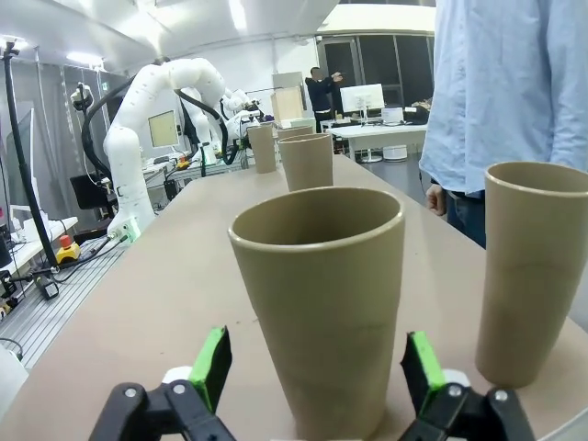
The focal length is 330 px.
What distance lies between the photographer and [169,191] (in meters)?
2.556

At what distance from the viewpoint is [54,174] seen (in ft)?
12.548

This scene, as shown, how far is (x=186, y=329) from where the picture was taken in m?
0.355

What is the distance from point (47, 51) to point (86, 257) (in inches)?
162.96

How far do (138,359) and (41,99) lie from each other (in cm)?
482.4

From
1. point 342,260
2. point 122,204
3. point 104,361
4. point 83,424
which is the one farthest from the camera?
point 122,204

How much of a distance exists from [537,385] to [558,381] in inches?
0.68

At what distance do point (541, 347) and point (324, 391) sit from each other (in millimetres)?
143

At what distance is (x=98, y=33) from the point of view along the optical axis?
334.6 cm

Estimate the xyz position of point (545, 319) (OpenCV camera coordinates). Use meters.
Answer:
(0.151, 0.053, 0.150)

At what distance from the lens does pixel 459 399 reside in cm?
7.9

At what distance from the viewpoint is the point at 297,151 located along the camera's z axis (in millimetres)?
514

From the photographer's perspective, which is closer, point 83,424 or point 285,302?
point 285,302

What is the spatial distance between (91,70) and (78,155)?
4.897 ft

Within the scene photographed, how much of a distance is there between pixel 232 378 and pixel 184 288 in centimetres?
21.5

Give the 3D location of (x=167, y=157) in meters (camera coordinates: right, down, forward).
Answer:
(-1.159, -0.696, 3.035)

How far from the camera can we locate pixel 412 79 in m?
5.179

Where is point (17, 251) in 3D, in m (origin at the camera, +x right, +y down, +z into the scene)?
(-0.972, 0.077, 0.922)

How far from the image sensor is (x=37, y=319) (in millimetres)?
691

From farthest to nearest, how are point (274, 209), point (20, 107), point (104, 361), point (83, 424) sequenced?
point (20, 107)
point (104, 361)
point (83, 424)
point (274, 209)

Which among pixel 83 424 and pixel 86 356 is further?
pixel 86 356

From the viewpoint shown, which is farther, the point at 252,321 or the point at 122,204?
the point at 122,204

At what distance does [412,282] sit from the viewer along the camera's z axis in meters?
0.327
